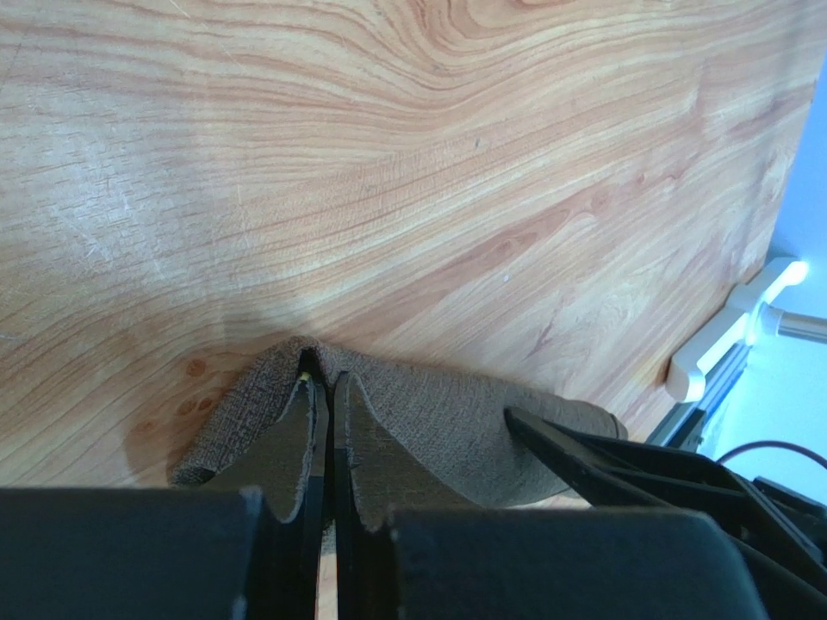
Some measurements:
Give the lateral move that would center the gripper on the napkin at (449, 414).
43 millimeters right
